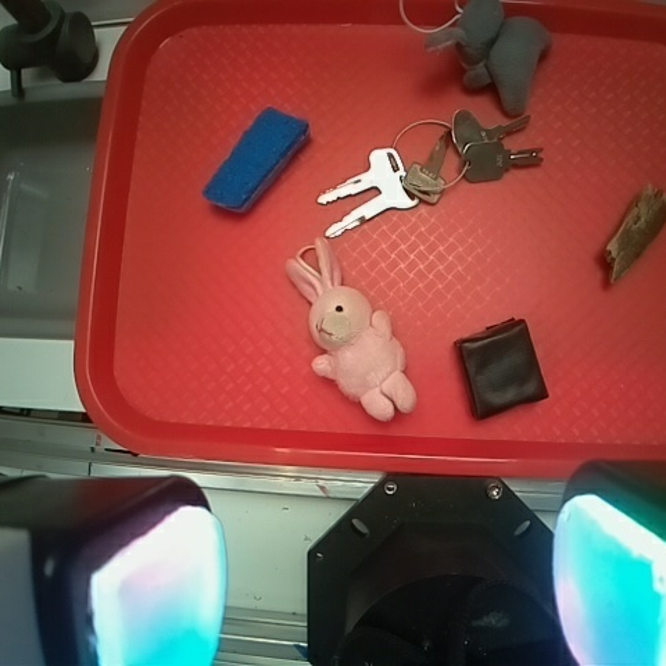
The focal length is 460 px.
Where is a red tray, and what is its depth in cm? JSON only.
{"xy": [161, 401], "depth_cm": 29.1}
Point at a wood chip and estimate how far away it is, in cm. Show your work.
Location: (641, 232)
Endpoints: (617, 225), (649, 245)
Apparent size = √((649 − 617)² + (245 − 225)²) = 38 px
Actual size ≈ 2.4 cm
Distance from the camera = focal length × actual size / apparent size = 460 × 2.4 / 38 = 29.1 cm
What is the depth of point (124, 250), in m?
0.299
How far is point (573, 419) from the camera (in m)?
0.282
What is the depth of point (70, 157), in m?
0.320
